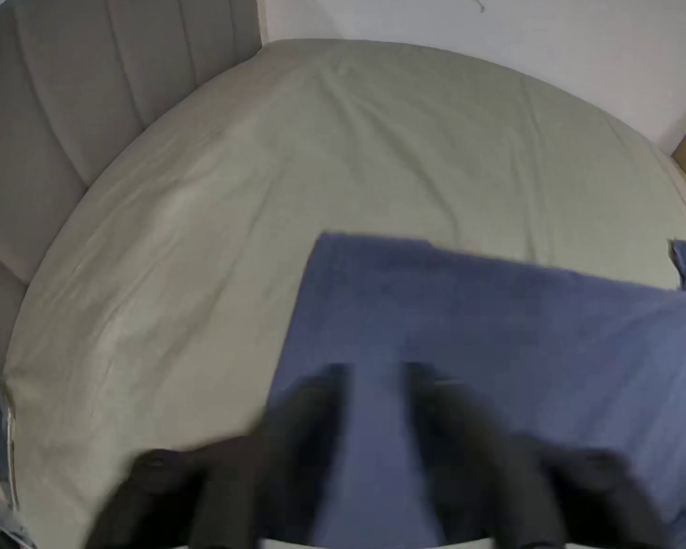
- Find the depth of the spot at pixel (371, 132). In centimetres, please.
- The spot at pixel (371, 132) sits about 27.3 centimetres away.
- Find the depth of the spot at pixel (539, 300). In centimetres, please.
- The spot at pixel (539, 300) sits about 16.4 centimetres away.
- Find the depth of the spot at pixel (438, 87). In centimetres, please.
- The spot at pixel (438, 87) sits about 35.3 centimetres away.
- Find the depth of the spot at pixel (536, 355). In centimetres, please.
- The spot at pixel (536, 355) sits about 14.7 centimetres away.
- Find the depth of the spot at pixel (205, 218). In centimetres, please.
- The spot at pixel (205, 218) sits about 21.8 centimetres away.
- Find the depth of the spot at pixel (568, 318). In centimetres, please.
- The spot at pixel (568, 318) sits about 15.6 centimetres away.
